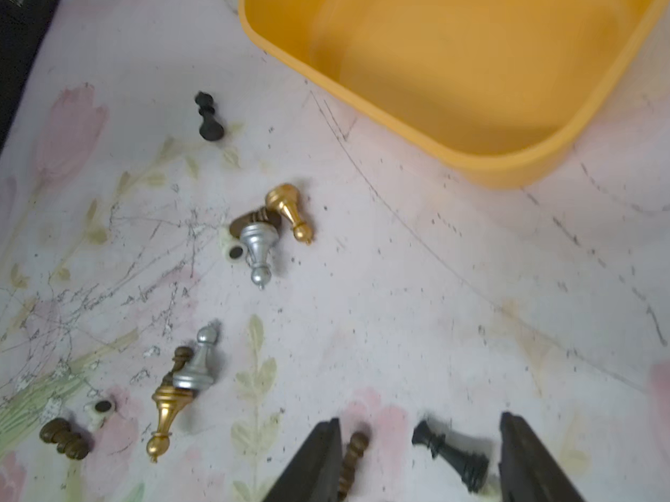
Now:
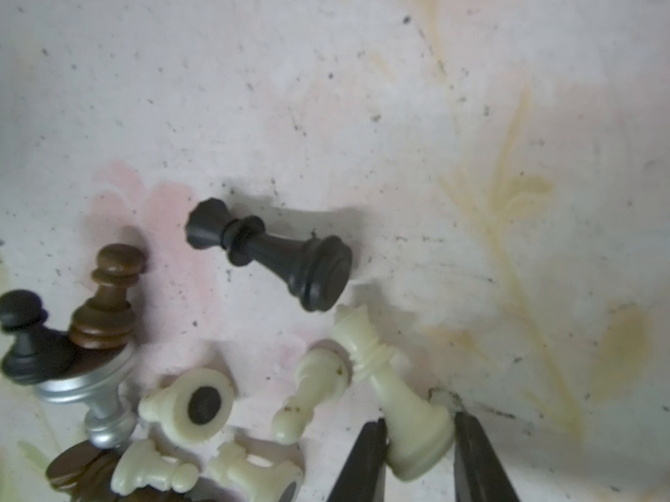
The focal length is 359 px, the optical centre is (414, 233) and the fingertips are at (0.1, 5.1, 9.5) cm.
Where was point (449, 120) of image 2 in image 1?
[541, 415]
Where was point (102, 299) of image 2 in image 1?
[347, 461]
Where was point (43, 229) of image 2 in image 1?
[313, 410]
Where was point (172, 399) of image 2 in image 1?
out of view
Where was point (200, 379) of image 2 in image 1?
out of view
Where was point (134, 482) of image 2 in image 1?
out of view
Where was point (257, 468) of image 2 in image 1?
out of view
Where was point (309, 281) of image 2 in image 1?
[476, 477]
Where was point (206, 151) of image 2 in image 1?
[420, 396]
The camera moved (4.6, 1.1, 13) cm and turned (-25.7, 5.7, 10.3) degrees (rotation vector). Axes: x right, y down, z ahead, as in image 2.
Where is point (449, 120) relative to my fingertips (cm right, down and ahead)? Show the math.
Same point in image 1: (541, 415)
Lens distortion: small, but non-square pixels can throw off triangulation
Depth ≈ 8.3 cm
Right of the camera ≈ 0.8 cm
Down from the camera ≈ -2.4 cm
Offset = (right, down, depth) − fingertips = (0.8, -2.4, 8.3) − (0.1, 5.1, 9.5) = (0.7, -7.5, -1.2) cm
Between the fingers? no
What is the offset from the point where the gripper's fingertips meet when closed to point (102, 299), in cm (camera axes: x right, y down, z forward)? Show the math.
Same point in image 1: (347, 461)
Lens distortion: small
Without the rotation = (347, 461) rotated by (25.7, -5.7, -10.3) degrees = (346, 288)
Shift in x = 346 − 102 = 244 px
Pixels from centre = 346 − 414 = -68 px
Depth = (focal length × move right − pixels from centre × move ahead) ÷ shift = (359 × 4.6 − (-68) × 13) ÷ 244 = (1651.4 − (-884)) ÷ 244 = 2535.4 ÷ 244 = 10.4 cm
Right of the camera = (x − centre x) × depth ÷ focal length = (102 − 414) × 10.4 ÷ 359 = -9.0 cm
Down from the camera = (y − centre y) × depth ÷ focal length = (299 − 233) × 10.4 ÷ 359 = 1.9 cm
Offset = (right, down, depth) − fingertips = (-9.0, 1.9, 10.4) − (0.1, 5.1, 9.5) = (-9.1, -3.2, 0.9) cm
Between the fingers? no
